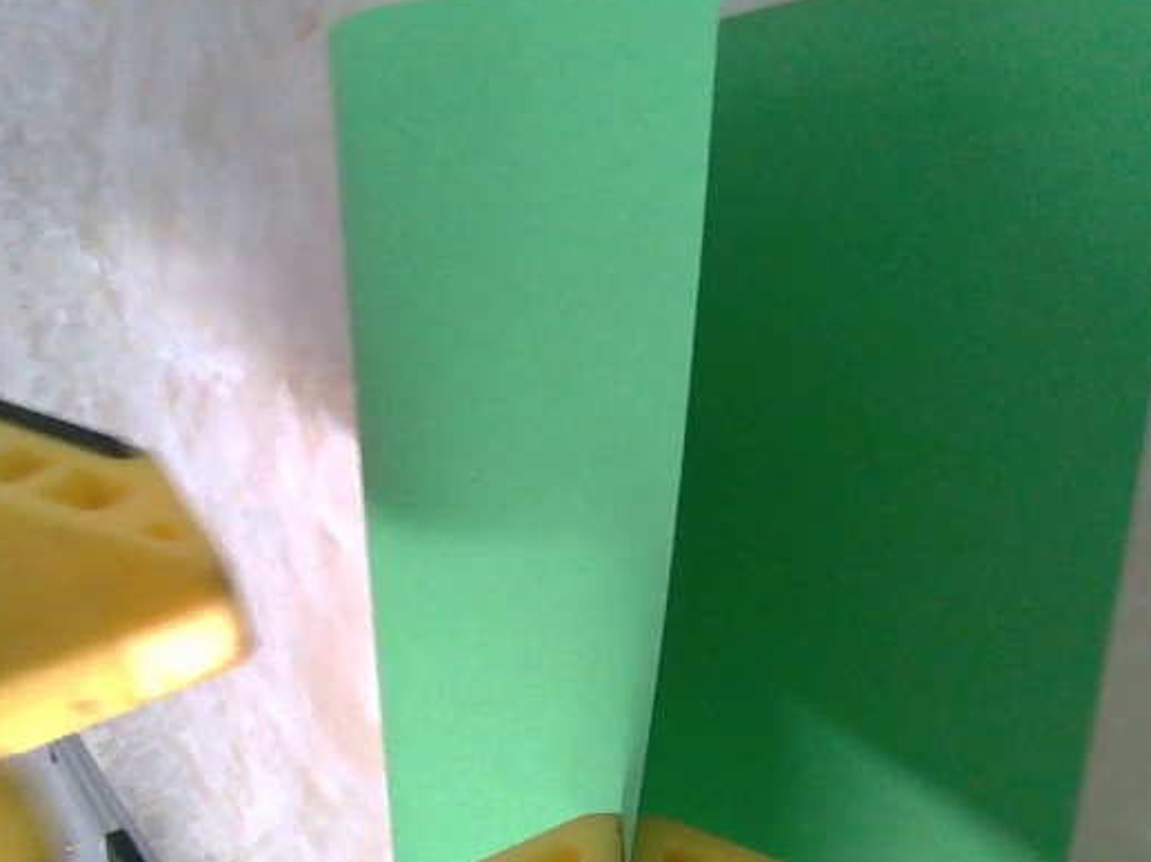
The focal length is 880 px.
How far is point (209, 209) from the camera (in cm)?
22.4
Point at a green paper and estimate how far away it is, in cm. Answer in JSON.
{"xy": [947, 194], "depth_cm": 8.5}
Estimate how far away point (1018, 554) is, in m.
0.087
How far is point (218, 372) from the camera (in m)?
0.243
